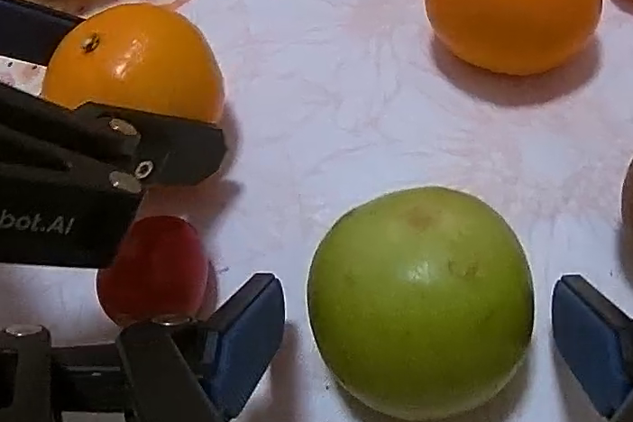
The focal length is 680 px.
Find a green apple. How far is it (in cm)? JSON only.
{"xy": [421, 291], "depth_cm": 13.2}
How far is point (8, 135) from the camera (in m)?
0.109
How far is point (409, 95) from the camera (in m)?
0.223
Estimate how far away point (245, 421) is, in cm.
15.7
